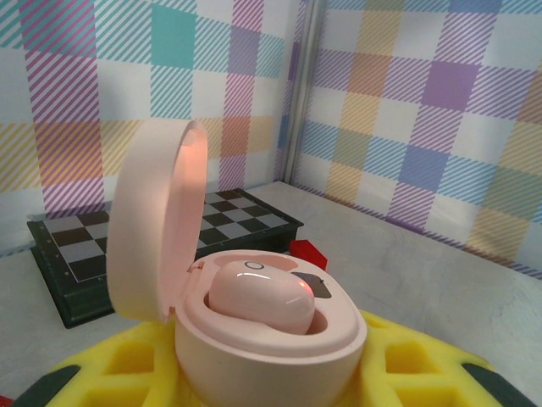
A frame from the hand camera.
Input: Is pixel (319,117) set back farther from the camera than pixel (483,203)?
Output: Yes
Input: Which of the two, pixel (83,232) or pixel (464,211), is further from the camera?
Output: Pixel (464,211)
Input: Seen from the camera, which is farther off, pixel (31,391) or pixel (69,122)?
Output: Pixel (69,122)
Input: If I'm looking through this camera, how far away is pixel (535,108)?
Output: 23.5 inches
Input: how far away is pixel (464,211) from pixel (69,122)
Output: 29.5 inches
